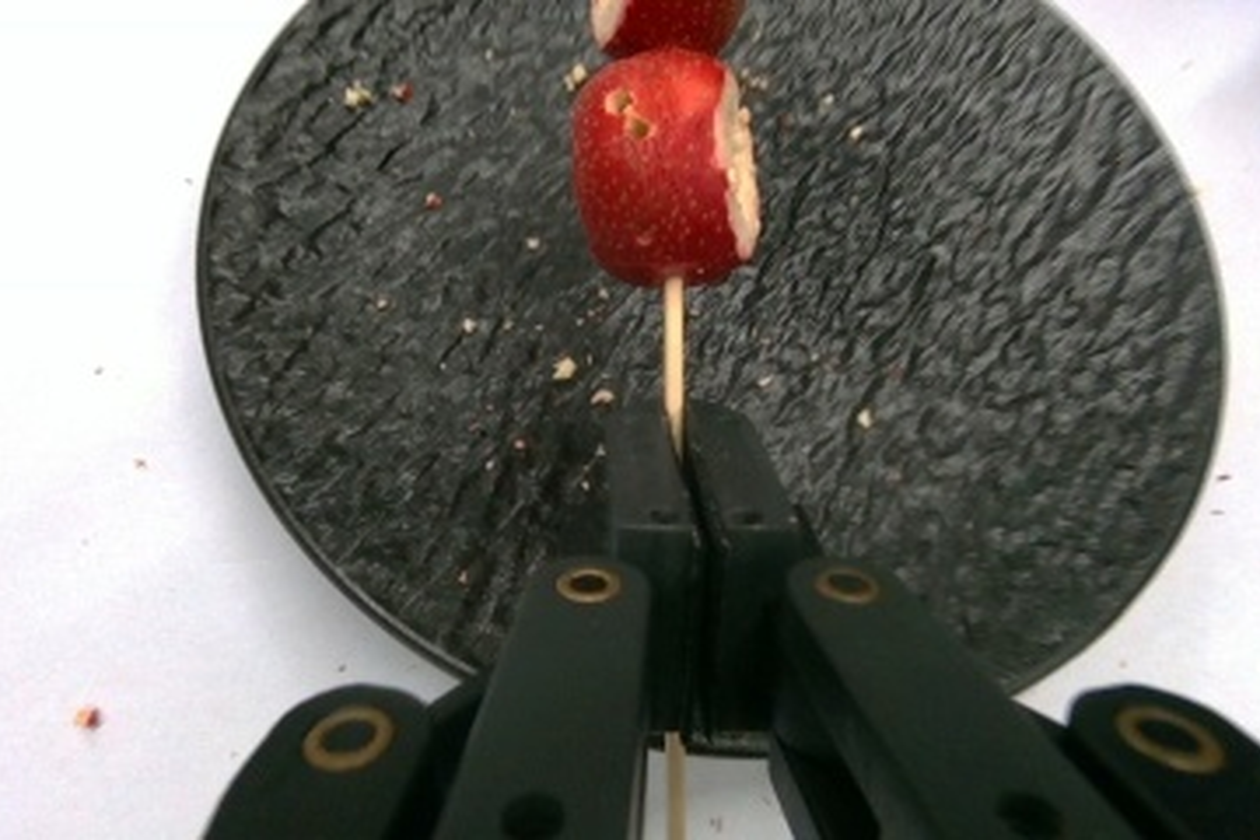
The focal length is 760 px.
The red cored fruit seen at <663, 148> measures 2 cm across.
The estimated depth of the red cored fruit seen at <663, 148> from the camera is 9 cm.
